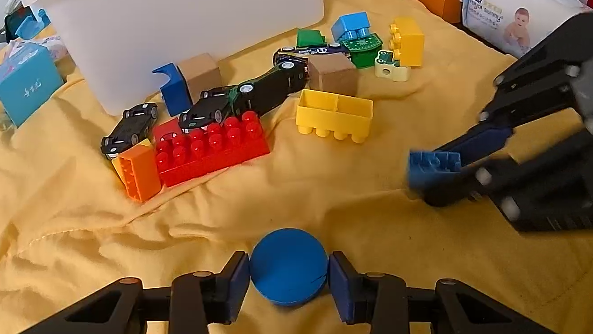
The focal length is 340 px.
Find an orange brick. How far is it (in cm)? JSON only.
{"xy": [138, 172], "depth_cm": 18.7}
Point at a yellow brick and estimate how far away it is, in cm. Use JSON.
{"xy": [335, 114], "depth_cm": 20.4}
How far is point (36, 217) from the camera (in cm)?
19.3
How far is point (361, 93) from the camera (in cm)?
24.3
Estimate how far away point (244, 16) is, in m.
0.265
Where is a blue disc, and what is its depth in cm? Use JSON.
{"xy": [288, 273], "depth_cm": 14.6}
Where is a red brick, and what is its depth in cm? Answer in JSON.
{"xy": [212, 148], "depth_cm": 20.0}
